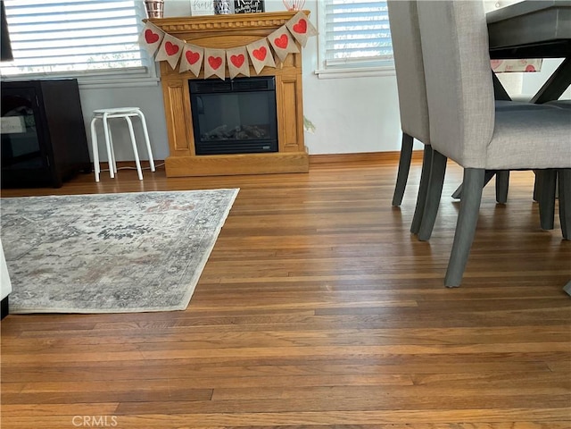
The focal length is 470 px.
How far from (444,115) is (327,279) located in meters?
0.68

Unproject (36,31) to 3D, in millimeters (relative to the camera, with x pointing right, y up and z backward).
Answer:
(-1885, 1379, -3574)

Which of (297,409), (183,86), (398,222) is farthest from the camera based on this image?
(183,86)

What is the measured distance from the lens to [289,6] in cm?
332

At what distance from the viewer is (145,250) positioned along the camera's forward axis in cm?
199

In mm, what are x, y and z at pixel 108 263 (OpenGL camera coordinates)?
(-706, -194, -1884)

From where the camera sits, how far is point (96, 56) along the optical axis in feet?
11.8

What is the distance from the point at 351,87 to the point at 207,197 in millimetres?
1491

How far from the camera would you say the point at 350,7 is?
3.44m

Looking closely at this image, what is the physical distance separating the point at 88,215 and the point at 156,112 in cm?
140

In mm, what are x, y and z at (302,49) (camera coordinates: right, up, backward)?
(117, 1170, -3359)

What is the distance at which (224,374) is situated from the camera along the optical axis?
117 cm

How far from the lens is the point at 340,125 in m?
3.63

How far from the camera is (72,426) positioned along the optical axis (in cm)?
103

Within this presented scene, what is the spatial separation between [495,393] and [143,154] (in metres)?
3.25

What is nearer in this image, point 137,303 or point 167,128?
point 137,303

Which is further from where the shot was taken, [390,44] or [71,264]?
[390,44]

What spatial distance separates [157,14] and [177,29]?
244 millimetres

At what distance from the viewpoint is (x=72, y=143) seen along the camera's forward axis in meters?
3.41

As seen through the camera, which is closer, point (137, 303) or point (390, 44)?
point (137, 303)

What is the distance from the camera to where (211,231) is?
219cm

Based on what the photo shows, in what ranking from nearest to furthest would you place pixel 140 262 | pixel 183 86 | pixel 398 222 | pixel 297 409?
pixel 297 409 < pixel 140 262 < pixel 398 222 < pixel 183 86

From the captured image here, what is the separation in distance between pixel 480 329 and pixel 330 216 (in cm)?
112
